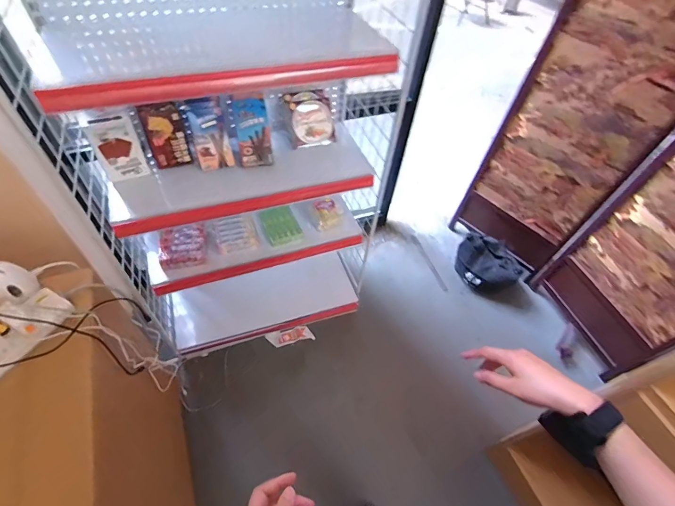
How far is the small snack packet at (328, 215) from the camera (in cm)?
119.7
